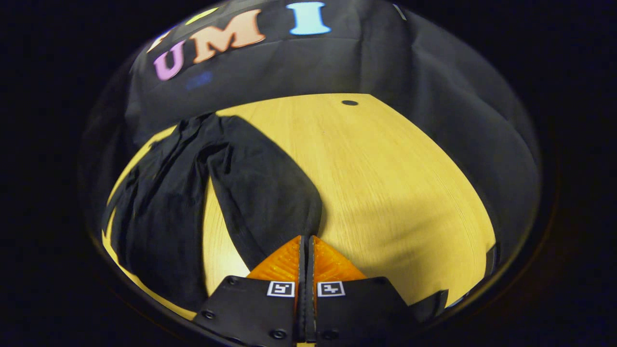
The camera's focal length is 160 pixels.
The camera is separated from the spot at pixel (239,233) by 173mm.
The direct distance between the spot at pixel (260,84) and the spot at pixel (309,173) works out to 634mm.
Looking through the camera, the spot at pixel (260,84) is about 557mm away.
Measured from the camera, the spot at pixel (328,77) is 528mm away.
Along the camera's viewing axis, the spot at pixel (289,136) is 337mm out.
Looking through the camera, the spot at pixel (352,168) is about 252mm away.
